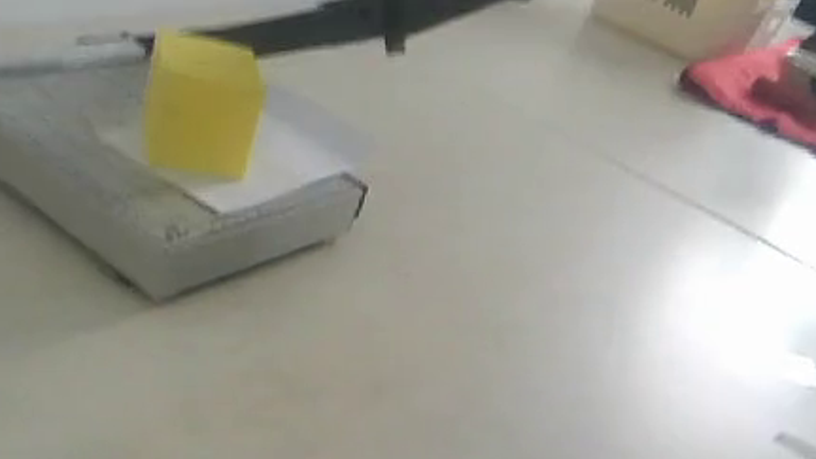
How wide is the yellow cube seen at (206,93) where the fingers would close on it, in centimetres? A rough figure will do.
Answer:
7 cm
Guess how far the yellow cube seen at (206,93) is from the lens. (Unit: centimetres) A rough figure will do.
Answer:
52 cm
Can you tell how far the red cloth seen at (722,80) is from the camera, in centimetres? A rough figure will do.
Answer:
121 cm
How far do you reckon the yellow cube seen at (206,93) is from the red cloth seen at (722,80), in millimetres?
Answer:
930 mm
